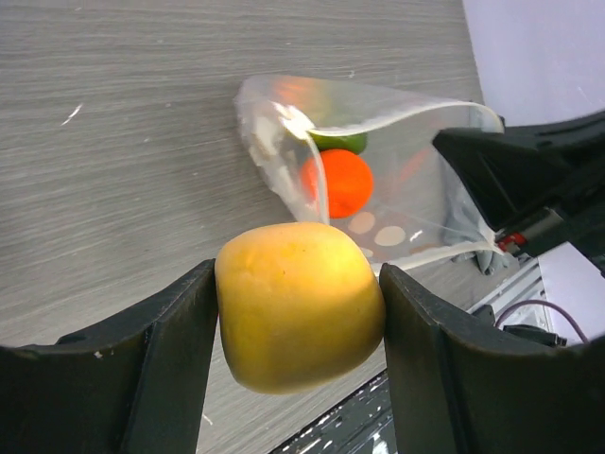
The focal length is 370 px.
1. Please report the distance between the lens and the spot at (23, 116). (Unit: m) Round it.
0.29
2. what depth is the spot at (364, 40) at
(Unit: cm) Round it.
52
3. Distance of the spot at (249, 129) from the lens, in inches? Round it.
15
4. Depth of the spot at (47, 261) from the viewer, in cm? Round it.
30
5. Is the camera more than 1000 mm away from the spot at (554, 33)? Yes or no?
no
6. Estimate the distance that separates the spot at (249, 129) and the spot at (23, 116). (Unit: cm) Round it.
19
